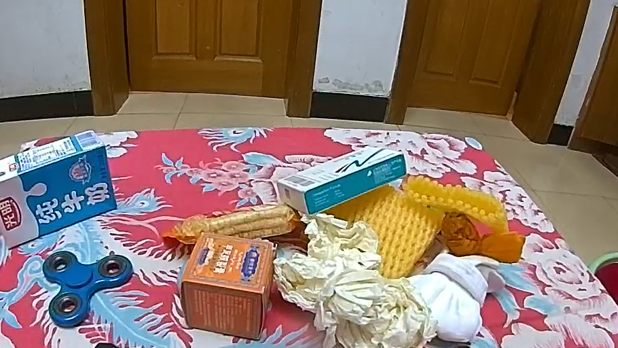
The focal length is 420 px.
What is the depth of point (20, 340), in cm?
23.3
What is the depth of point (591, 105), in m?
1.782
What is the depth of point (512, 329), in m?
0.272
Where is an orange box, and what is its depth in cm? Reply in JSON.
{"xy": [229, 272], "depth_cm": 23.8}
